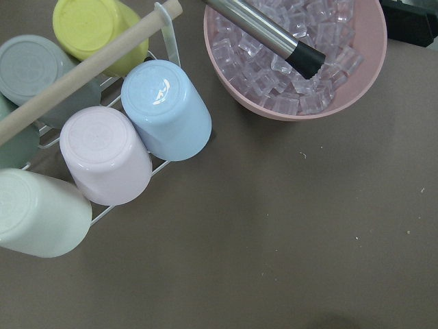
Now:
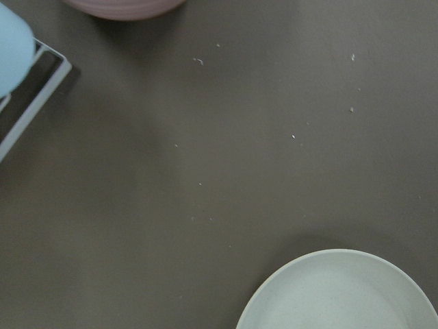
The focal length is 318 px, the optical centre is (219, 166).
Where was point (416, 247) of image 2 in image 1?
out of view
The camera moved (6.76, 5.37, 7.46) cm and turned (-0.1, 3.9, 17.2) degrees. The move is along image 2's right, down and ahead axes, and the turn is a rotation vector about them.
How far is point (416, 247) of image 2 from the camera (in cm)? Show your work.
In image 1: out of view, so can't triangulate
Depth by eye ≈ 33.2 cm
